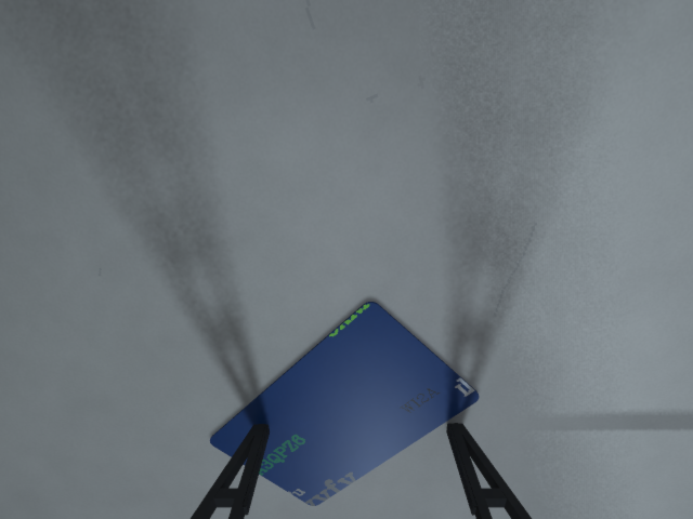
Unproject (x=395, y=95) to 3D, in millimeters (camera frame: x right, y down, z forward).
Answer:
(12, -39, 76)

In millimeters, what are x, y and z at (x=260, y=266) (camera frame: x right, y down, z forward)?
(-25, 2, 94)

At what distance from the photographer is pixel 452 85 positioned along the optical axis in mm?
75

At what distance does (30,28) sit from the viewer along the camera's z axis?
7.3 cm

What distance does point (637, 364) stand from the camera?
10.4 cm

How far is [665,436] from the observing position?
0.377 feet

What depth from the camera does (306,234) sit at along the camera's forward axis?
0.090m

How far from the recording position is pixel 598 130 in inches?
3.06

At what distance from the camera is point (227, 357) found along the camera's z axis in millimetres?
107

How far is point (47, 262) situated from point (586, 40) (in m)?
0.151

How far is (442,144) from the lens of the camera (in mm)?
80
